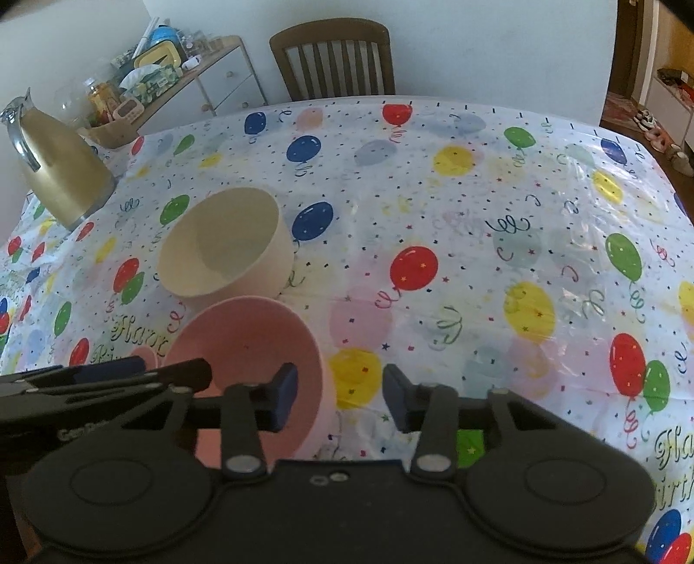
The spot at (282, 354) is at a depth of twenty centimetres.
The spot at (586, 137) and the spot at (404, 131) sit about twenty-five centimetres from each other.
Compared with the spot at (586, 137), the spot at (136, 94) is farther from the lens by thirty-two centimetres.
The distance of the spot at (256, 343) from the spot at (136, 94) is about eighty-four centimetres.
How much farther the spot at (404, 131) is than the spot at (256, 343) from the camera: thirteen centimetres.
In camera coordinates, the spot at (289, 320) has a depth of eighteen centimetres.
A string stretched from the spot at (409, 74) to the spot at (282, 354) would measure one hundred seven centimetres.
